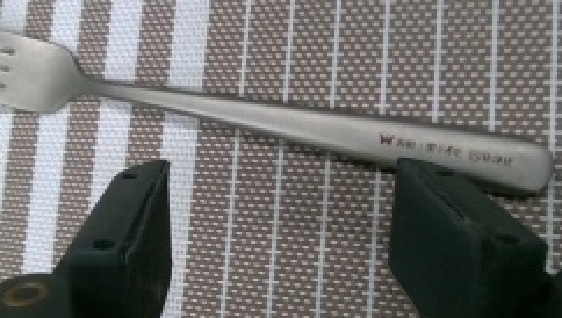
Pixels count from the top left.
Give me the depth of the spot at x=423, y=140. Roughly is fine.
~12 cm
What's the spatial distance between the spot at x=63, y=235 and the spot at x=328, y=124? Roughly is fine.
~9 cm
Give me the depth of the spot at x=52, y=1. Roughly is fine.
~16 cm
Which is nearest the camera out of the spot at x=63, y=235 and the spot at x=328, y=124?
the spot at x=328, y=124
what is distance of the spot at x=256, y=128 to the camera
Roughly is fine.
~14 cm
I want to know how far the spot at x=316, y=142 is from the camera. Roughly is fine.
~13 cm
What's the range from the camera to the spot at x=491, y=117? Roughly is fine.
~13 cm
